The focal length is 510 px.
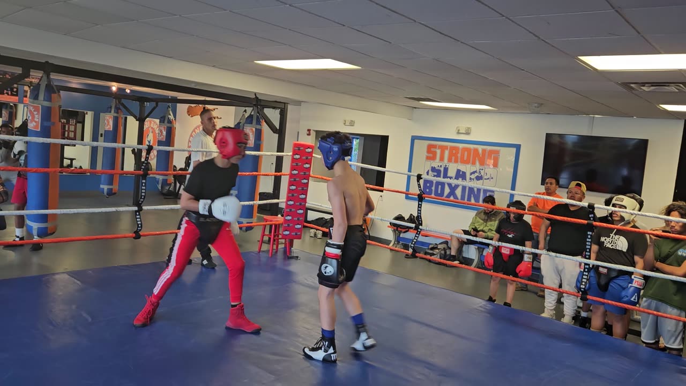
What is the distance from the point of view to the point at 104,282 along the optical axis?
337 cm

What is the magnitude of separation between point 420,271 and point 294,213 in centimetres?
248

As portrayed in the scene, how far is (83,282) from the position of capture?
3.30m

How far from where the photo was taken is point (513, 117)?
7051 mm

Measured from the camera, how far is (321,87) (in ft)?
20.9

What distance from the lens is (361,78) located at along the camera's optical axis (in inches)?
201

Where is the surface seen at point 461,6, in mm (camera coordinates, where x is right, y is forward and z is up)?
(536, 2334, 844)

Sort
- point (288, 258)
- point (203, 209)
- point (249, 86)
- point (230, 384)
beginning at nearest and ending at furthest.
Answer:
point (230, 384) < point (203, 209) < point (288, 258) < point (249, 86)

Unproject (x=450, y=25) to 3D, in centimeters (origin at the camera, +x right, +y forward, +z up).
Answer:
(56, 269, 87)

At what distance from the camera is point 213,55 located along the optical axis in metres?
4.64

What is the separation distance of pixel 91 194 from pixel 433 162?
6984 mm

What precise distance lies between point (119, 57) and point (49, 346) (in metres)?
3.26

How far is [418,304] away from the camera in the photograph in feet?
11.7

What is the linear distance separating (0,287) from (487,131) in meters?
6.03

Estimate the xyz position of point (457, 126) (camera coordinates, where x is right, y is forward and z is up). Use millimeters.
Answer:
(1688, 7559, 980)

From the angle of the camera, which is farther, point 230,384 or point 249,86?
point 249,86

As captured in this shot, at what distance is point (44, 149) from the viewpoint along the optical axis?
14.9 feet

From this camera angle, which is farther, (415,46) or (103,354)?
(415,46)

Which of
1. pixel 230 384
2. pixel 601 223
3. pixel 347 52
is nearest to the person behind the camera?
pixel 230 384

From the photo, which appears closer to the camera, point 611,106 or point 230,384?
point 230,384

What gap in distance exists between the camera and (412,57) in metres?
3.68

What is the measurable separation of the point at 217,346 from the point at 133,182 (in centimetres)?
1036

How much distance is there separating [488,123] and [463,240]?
183 cm
